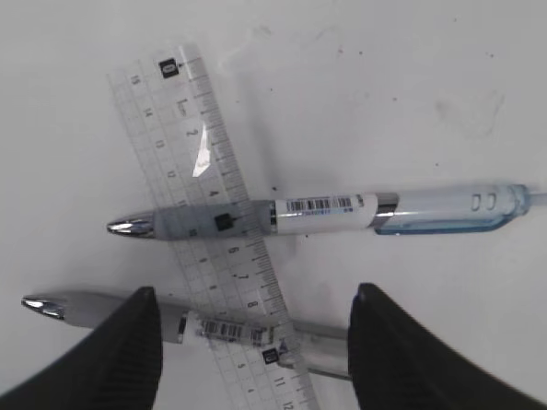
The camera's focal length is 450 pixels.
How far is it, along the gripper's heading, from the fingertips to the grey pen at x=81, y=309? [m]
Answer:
0.028 metres
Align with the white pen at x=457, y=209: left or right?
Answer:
Right
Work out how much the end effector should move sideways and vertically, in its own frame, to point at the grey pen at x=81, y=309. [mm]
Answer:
Left by 58 millimetres, down by 23 millimetres
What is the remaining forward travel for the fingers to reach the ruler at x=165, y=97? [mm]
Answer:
41 millimetres
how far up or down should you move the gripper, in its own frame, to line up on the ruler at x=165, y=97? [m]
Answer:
Up by 0.046 metres
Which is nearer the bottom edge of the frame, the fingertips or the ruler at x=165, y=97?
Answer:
The fingertips
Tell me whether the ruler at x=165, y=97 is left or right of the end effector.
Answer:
Left
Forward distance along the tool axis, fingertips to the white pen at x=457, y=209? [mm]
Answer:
35 millimetres
